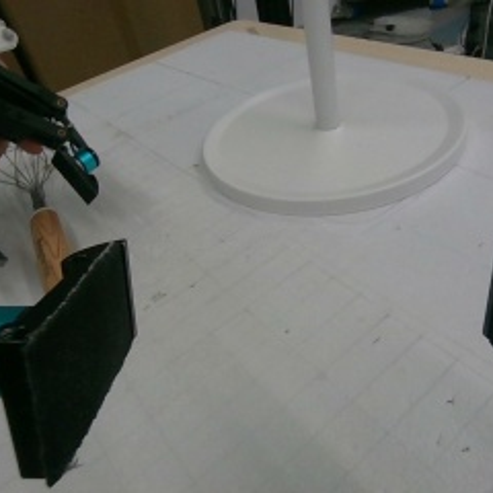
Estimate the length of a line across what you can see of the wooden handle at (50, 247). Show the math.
Physical size ~ 2.0 cm
Edges: (36, 251), (68, 244)
Size in the image = sqrt((68 - 36)**2 + (251 - 244)**2) = 33 px
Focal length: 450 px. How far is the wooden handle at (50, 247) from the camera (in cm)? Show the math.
Depth = focal length * physical size / size in the image = 450 * 2.0 / 33 = 27.3 cm
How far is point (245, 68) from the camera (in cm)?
52.2
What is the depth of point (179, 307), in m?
0.25
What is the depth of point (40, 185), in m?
0.40
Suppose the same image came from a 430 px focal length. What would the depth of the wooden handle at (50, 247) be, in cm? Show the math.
Depth = focal length * physical size / size in the image = 430 * 2.0 / 33 = 26.1 cm
